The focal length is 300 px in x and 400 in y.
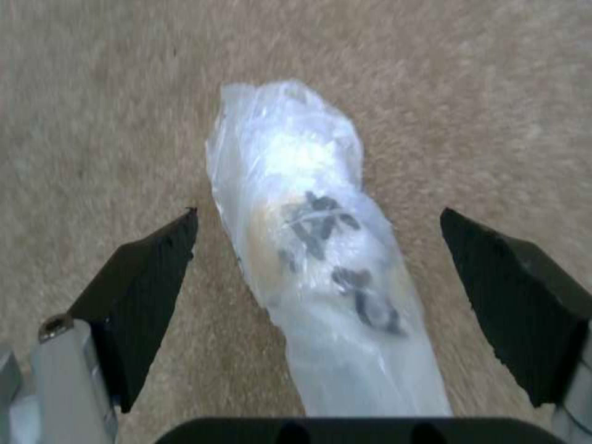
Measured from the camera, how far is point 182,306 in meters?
0.248

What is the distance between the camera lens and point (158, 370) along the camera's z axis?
0.237 meters
